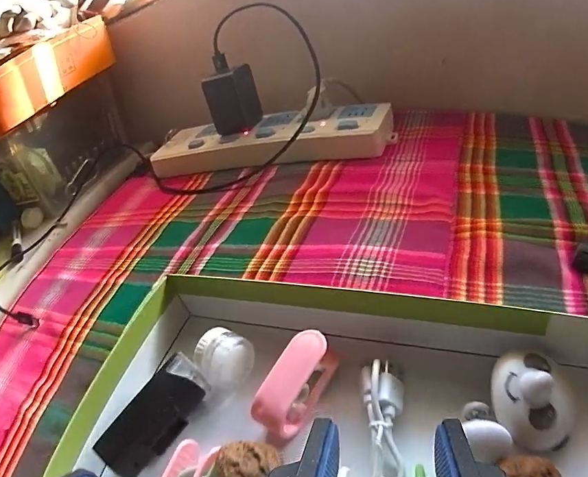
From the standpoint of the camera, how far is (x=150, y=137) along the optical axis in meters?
0.582

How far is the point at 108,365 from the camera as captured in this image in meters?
0.195

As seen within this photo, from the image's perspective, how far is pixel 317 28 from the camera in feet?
1.396

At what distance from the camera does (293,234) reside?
295 mm

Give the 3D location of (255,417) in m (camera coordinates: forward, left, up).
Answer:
(0.169, 0.018, -0.075)

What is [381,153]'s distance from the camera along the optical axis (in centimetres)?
36.3

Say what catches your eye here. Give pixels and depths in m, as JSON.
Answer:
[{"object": "plaid cloth", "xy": [386, 209], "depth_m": 0.296}, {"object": "shallow green-edged box", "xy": [386, 305], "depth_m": 0.181}, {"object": "power strip", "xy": [273, 140], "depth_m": 0.387}]

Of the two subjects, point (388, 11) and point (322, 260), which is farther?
point (388, 11)

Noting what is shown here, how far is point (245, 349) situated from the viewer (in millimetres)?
201

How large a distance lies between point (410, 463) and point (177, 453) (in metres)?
0.101

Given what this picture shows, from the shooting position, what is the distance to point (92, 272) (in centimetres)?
34.1

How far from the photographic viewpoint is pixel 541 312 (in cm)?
14.7

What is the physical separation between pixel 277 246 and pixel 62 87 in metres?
0.366

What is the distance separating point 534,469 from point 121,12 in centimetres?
63.7

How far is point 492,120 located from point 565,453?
344 mm

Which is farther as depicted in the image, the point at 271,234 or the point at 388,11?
the point at 388,11

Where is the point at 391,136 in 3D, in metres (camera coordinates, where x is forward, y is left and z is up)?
(0.382, -0.087, 0.098)

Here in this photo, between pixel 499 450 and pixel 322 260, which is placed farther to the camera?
pixel 322 260
